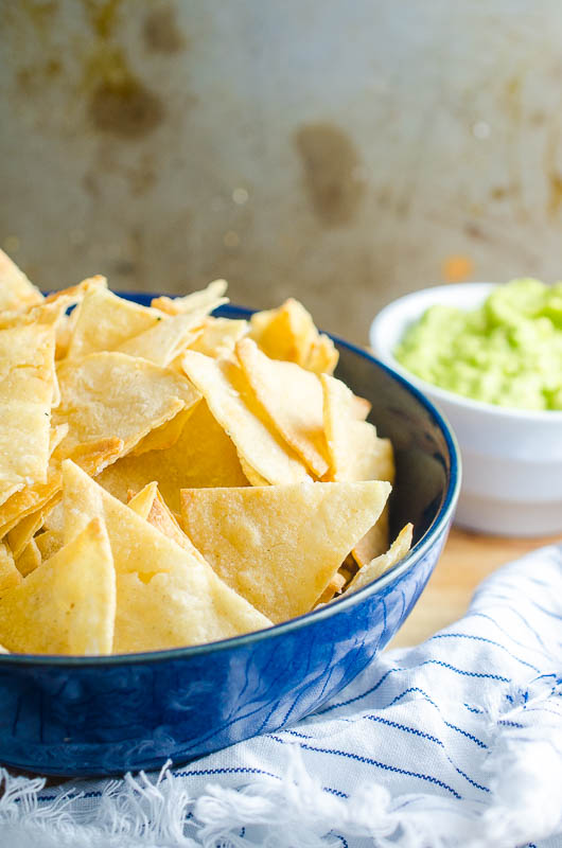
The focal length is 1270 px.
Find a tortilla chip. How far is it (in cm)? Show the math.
Position in the image: (281, 536)
Endpoints: (196, 547), (374, 522)
Apparent size = sqrt((374 - 196)**2 + (547 - 522)**2) = 180 px
True size ~ 6.4 cm
Depth = focal length * true size / apparent size = 1270 * 6.4 / 180 = 45.2 cm
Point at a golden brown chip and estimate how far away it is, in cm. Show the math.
Position in the image: (155, 579)
Endpoints: (64, 483), (223, 638)
Apparent size = sqrt((223 - 64)**2 + (638 - 483)**2) = 222 px
True size ~ 7.3 cm
Depth = focal length * true size / apparent size = 1270 * 7.3 / 222 = 41.8 cm
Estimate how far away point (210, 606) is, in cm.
41.5
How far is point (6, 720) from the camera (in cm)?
40.0
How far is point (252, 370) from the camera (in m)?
0.497
